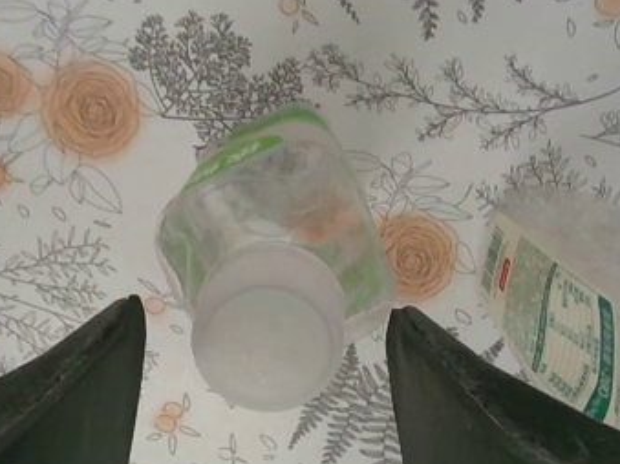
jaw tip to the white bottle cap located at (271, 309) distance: 0.8 cm.
